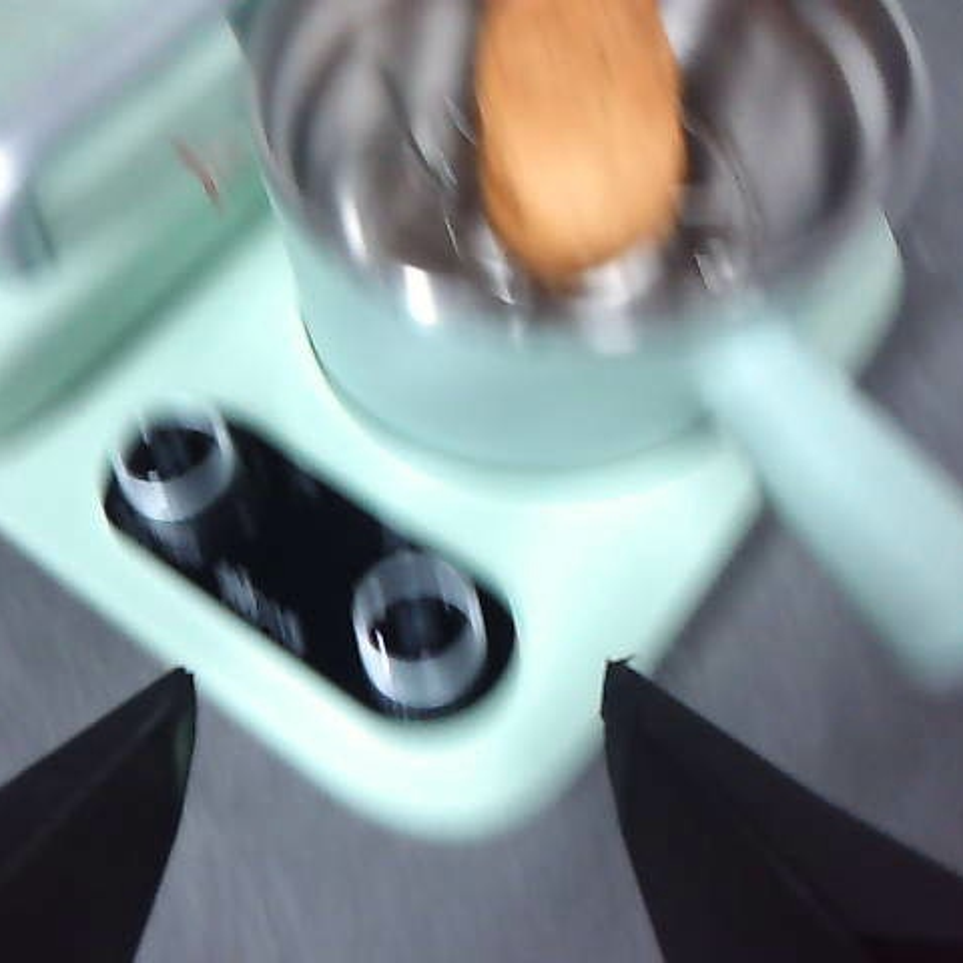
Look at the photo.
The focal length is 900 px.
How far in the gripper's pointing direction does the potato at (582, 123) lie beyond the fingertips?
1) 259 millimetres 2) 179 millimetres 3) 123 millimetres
3)
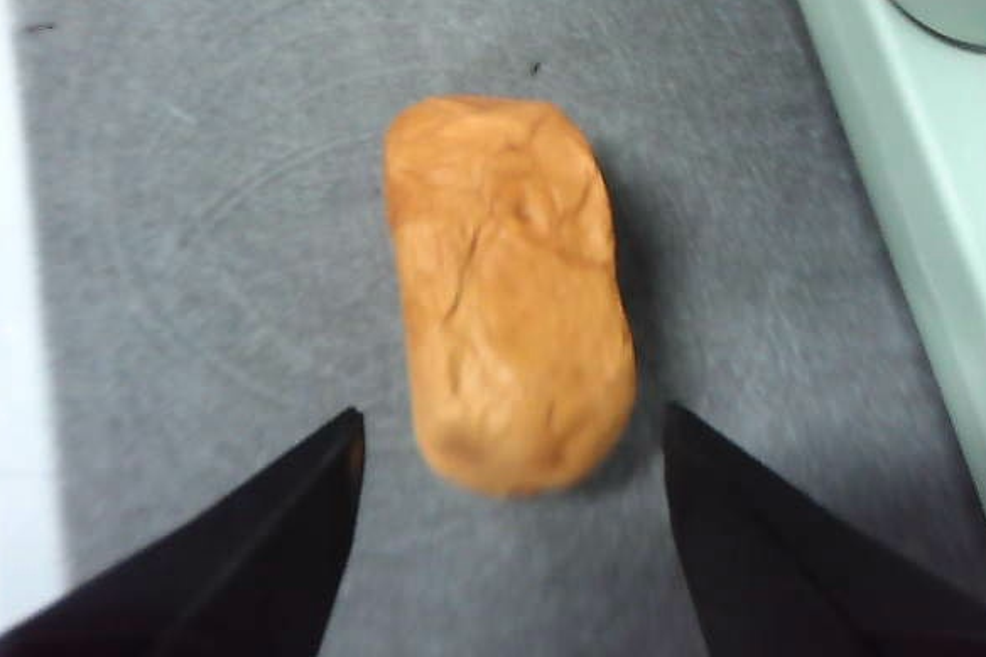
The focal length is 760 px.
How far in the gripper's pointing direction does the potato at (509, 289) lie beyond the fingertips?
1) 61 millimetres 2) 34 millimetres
2)
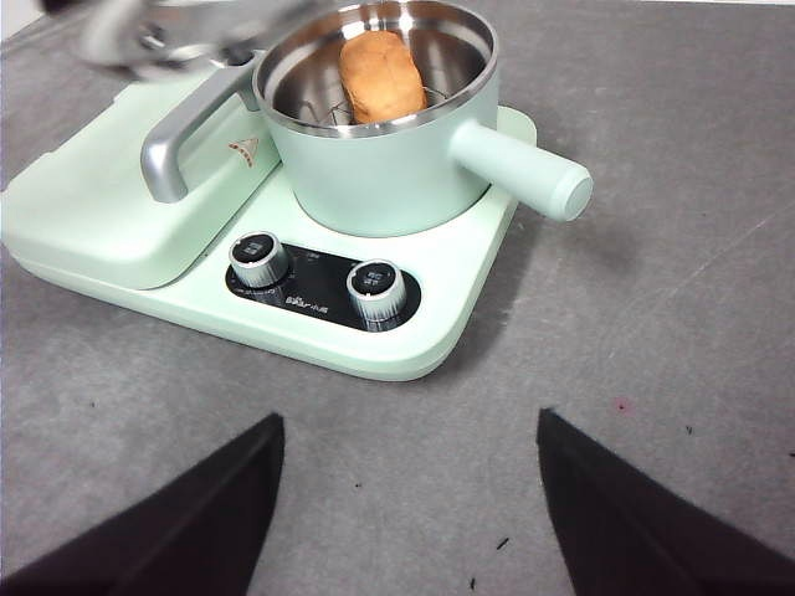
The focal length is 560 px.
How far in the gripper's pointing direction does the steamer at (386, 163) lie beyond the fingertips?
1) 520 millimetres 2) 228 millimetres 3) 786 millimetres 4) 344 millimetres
2)
